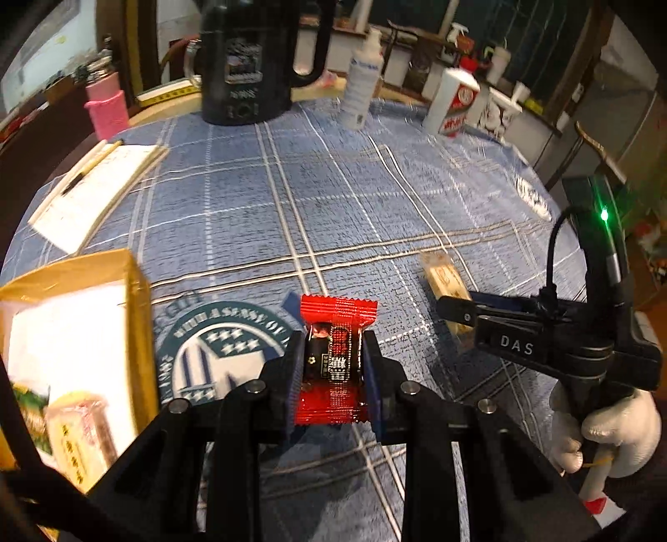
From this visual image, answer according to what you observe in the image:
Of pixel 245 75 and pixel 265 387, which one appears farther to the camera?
pixel 245 75

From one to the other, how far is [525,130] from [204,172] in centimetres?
170.6

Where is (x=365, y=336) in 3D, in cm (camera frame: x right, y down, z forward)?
(1.6, 2.8, 11.3)

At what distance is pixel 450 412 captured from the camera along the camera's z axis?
0.226 feet

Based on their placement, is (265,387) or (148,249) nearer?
(265,387)

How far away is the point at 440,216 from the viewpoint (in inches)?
11.12

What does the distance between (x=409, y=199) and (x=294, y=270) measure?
170mm

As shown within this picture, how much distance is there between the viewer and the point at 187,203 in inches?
8.84

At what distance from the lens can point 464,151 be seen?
1.346 ft

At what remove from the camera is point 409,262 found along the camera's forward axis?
9.23 inches

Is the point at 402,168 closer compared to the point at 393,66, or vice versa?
the point at 402,168

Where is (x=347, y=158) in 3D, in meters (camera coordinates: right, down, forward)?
(0.021, -0.152, 0.309)

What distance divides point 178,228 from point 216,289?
80mm

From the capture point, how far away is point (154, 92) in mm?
389

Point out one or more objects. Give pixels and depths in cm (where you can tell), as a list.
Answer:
- blue checked tabletop (259,217): 23.0 cm
- red snack packet (333,362): 11.3 cm
- open yellow box (70,346)

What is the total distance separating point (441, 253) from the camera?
0.789 feet

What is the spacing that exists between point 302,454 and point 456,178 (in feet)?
1.186

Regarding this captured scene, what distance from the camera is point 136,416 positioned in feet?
0.310
